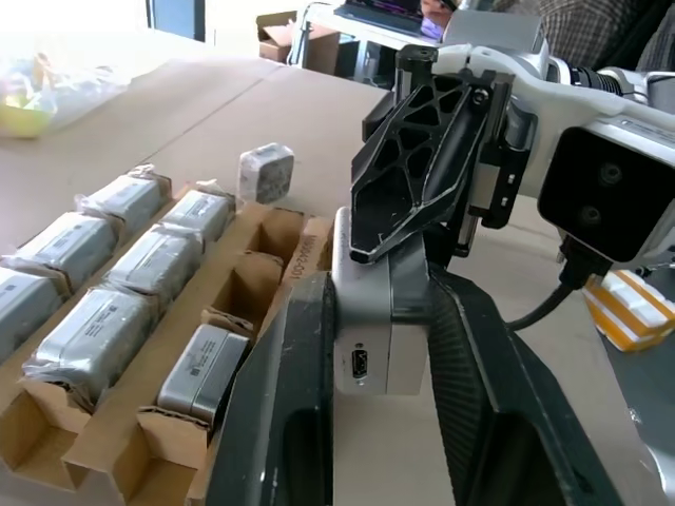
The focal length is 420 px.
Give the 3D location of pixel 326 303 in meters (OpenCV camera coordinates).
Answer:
(-0.002, 0.009, 0.082)

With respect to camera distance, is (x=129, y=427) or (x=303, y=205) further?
(x=303, y=205)

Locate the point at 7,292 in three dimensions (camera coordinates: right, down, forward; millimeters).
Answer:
(-135, 15, 168)

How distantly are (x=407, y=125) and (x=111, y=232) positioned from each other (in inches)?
6.86

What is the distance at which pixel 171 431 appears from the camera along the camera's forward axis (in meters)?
0.152

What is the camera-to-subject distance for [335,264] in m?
0.096

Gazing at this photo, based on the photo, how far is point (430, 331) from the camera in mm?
89

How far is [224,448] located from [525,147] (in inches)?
4.88

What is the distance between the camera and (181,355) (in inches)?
6.45

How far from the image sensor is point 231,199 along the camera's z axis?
0.249 meters

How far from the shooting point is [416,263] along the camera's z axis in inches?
3.72

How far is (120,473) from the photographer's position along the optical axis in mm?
145

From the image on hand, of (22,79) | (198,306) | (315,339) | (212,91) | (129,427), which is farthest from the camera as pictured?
(212,91)

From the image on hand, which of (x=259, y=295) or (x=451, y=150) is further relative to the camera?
(x=259, y=295)

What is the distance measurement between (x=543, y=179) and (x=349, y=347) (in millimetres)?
103

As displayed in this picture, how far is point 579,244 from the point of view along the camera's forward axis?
15.1cm

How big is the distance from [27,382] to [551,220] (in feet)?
0.650

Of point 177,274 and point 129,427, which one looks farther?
point 177,274

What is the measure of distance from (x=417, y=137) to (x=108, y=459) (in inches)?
5.72

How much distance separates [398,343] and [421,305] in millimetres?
11

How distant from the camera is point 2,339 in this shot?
15.8cm

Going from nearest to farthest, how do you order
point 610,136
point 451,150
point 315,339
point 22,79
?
point 315,339 → point 451,150 → point 610,136 → point 22,79

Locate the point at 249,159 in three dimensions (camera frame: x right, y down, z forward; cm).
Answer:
(-6.4, -7.1, 30.3)
